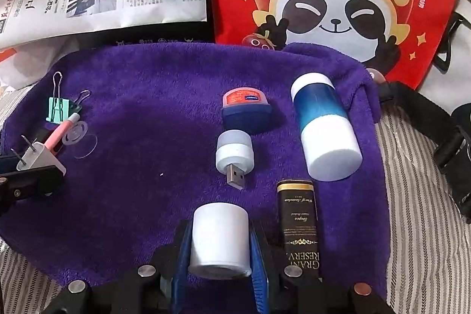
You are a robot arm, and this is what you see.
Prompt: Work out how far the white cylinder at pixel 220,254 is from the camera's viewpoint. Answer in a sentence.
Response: The camera is 3.7 in from the white cylinder at pixel 220,254.

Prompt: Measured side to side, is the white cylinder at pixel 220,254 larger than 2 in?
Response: No

